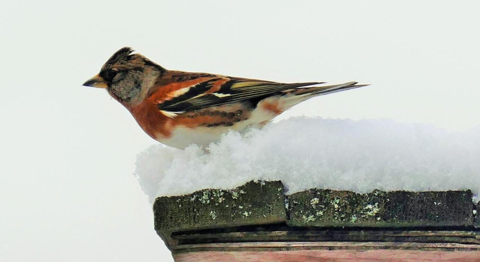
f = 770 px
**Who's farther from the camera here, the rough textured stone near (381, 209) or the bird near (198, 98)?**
The bird

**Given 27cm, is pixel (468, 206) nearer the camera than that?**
No

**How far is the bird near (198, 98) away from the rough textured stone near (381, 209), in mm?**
128mm

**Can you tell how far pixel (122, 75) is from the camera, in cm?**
47.1cm

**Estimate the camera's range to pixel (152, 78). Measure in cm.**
46.9cm

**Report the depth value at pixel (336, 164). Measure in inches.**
14.5in

